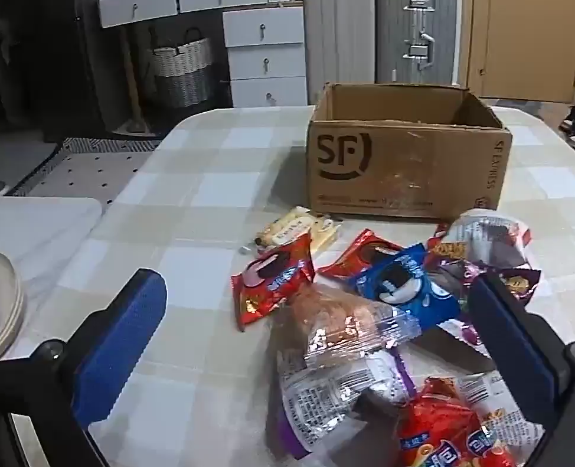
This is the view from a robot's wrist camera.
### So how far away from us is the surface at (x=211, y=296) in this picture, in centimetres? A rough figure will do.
I'd estimate 33 centimetres.

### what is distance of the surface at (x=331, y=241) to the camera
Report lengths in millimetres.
Approximately 371 millimetres.

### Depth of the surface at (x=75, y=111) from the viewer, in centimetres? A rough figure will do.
Looks like 171 centimetres.

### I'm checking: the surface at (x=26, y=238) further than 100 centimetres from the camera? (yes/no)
no

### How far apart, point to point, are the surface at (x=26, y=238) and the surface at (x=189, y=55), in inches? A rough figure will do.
Around 50 inches, point to point.

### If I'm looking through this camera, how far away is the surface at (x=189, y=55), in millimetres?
Roughly 1506 millimetres.

